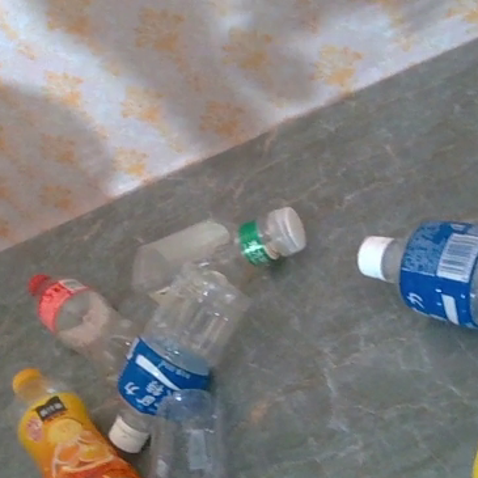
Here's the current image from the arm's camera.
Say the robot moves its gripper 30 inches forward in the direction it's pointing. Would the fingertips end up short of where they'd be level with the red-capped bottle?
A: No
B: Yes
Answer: A
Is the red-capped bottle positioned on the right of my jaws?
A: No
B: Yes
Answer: A
